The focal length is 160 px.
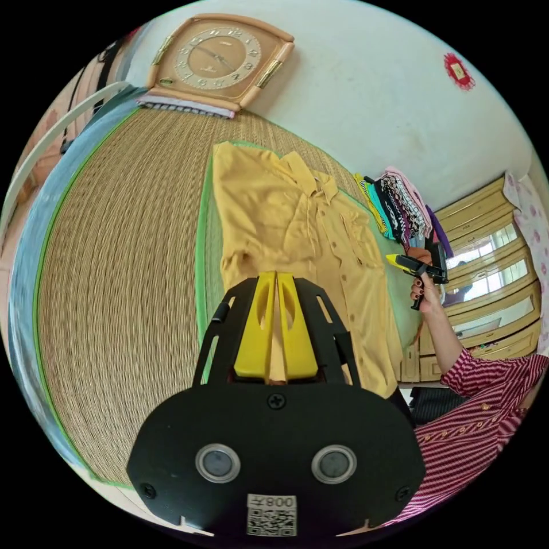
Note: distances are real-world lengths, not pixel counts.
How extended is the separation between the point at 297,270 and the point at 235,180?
218 millimetres

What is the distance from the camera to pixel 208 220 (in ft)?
0.796

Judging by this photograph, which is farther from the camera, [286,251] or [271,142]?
[271,142]

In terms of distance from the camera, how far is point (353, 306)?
0.385 meters

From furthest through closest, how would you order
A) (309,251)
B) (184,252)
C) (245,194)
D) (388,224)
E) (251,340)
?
(388,224), (309,251), (245,194), (184,252), (251,340)

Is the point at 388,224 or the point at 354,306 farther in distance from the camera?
the point at 388,224

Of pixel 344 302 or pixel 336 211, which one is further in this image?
pixel 336 211

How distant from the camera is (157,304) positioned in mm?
170

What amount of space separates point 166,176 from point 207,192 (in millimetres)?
86

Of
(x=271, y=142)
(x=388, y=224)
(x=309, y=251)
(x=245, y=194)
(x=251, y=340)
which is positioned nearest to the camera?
(x=251, y=340)

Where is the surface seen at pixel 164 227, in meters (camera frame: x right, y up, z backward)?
(-0.162, 0.070, -0.202)

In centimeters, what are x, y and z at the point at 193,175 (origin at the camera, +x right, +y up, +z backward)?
(-15.3, 18.7, -25.1)

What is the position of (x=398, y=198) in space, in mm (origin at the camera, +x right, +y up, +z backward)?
(631, 396, -626)

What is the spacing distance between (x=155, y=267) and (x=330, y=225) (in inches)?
16.86

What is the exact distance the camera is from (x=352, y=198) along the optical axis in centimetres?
63.7

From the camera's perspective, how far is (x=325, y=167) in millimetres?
590

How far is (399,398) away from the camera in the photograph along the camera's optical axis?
0.346 metres

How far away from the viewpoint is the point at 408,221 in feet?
2.027

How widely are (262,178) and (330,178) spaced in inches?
11.80

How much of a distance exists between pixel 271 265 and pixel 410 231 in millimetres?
804

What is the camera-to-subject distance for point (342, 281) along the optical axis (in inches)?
15.29

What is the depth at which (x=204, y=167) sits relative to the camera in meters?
0.270

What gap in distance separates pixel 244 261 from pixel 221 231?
0.206ft
